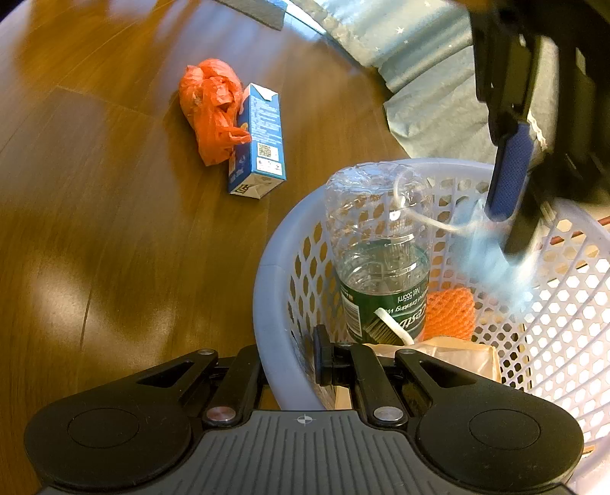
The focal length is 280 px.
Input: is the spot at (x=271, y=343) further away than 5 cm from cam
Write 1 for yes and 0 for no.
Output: 1
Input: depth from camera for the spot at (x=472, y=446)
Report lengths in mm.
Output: It's about 47 mm away.
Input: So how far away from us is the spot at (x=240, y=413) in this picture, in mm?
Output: About 62 mm.
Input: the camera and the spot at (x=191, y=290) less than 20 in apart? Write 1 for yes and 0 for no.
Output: 1
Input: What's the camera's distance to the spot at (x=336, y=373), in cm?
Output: 9.5 cm from the camera.
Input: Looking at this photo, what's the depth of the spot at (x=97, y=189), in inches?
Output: 9.7 in or so.
